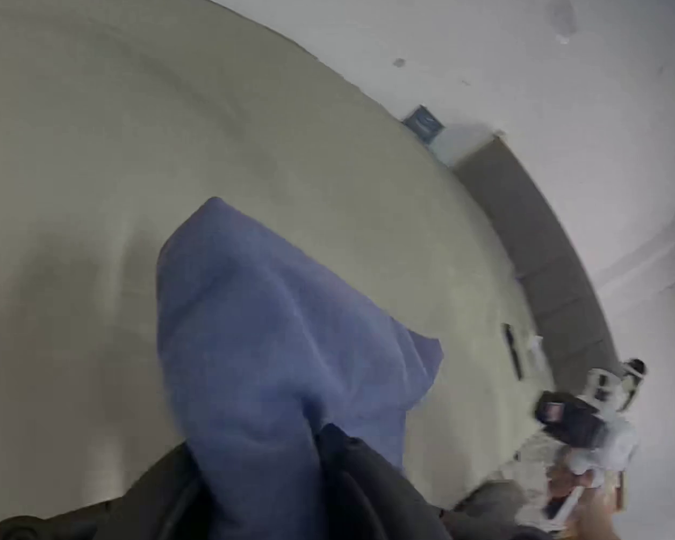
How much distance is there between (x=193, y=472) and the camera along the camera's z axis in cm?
6.6

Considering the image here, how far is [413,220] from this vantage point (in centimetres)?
55.7

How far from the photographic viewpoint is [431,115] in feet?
4.039

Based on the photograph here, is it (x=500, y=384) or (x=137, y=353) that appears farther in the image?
(x=500, y=384)

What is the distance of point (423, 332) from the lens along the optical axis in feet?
1.265

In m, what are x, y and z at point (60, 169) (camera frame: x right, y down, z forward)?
(-0.186, -0.078, 0.145)

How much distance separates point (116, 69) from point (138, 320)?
28.3cm

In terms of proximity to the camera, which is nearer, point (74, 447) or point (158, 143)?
point (74, 447)

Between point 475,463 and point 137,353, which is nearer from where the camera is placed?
point 137,353

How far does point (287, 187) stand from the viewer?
317mm

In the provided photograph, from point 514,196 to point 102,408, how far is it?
143.8cm

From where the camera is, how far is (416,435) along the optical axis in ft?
0.953

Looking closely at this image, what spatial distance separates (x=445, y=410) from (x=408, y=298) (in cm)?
15.4

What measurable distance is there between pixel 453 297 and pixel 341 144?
0.329 m

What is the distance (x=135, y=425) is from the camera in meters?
0.124

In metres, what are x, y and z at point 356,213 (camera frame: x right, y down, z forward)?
(0.026, -0.075, 0.400)

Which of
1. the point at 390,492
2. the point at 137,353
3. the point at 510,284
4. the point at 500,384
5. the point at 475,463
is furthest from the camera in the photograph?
the point at 510,284

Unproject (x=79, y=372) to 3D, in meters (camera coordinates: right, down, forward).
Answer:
(-0.133, 0.052, 0.113)

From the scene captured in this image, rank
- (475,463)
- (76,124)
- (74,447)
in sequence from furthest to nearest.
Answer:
(475,463), (76,124), (74,447)

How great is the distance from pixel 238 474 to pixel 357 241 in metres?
0.313

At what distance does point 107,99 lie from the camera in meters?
0.197

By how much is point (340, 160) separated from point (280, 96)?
15.0 cm

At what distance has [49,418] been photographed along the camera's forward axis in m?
0.090
